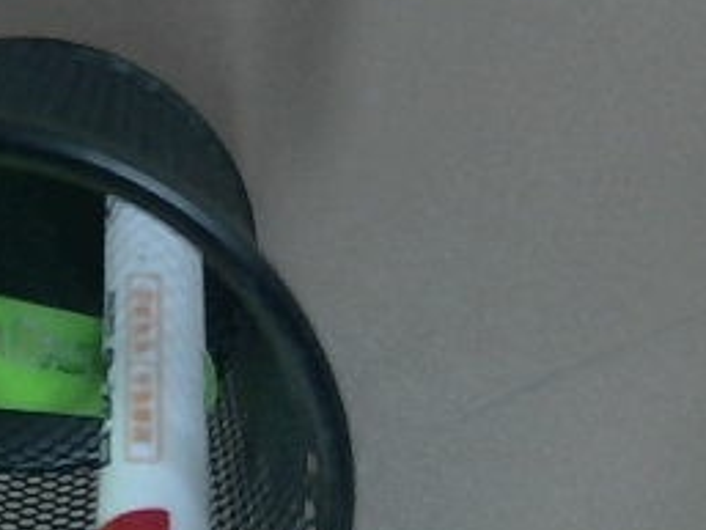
The spot at pixel (39, 64) is how far from the camera? Use m. 0.206m
If I drew a straight line from the spot at pixel (473, 201) to the spot at pixel (39, 64), how long would it be? Use m. 0.081m
I want to know how far the spot at pixel (685, 141) is from the camera. Use m. 0.238m
What's the range from the camera to the spot at pixel (336, 448)? Use m. 0.143m
From where this photo was taken, how far away is the spot at pixel (270, 102)? Use m. 0.224m
For this image, determine the depth of the spot at pixel (105, 487). Use m. 0.155m
Which has more distance from the camera: the spot at pixel (473, 201) or the spot at pixel (188, 435)? The spot at pixel (473, 201)
Estimate the true distance between the spot at pixel (270, 102) and the spot at pixel (188, 435). Use m. 0.081m
